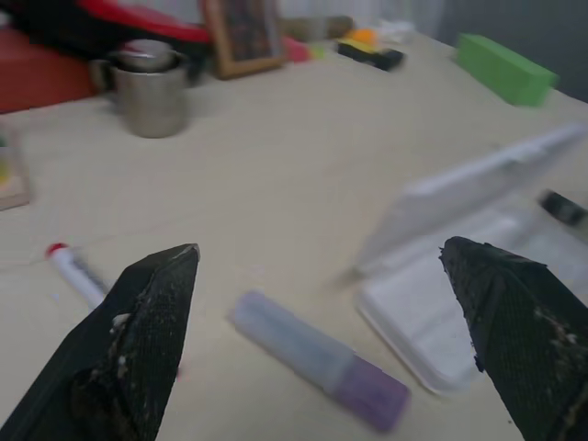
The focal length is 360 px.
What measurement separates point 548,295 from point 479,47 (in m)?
0.743

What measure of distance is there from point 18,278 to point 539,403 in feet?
0.993

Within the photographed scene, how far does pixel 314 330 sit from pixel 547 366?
172 millimetres

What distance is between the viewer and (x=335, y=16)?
78.8 centimetres

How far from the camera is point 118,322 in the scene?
0.063m

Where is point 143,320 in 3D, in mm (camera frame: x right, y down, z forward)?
(-27, 18, 66)

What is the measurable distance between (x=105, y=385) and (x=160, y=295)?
21 millimetres

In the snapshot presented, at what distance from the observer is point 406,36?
0.810 m

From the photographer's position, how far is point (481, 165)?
194 millimetres

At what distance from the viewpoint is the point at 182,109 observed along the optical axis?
15.97 inches

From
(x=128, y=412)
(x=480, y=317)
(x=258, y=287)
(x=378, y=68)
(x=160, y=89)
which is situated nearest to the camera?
(x=128, y=412)

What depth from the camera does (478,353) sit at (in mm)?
86

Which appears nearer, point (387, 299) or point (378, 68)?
point (387, 299)

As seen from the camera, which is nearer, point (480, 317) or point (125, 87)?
point (480, 317)

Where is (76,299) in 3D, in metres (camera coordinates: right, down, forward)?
(-0.146, 0.053, 0.244)

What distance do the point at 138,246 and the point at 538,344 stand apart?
0.274 metres

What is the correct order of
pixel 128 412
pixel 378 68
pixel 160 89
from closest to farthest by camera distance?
pixel 128 412
pixel 160 89
pixel 378 68

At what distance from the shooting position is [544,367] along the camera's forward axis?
0.209 feet

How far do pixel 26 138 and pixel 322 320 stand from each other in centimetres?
36.5

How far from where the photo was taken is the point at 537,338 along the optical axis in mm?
65

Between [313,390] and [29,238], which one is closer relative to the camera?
[313,390]

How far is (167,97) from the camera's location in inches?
15.12

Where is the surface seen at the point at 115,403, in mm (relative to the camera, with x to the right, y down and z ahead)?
(-29, 30, 59)
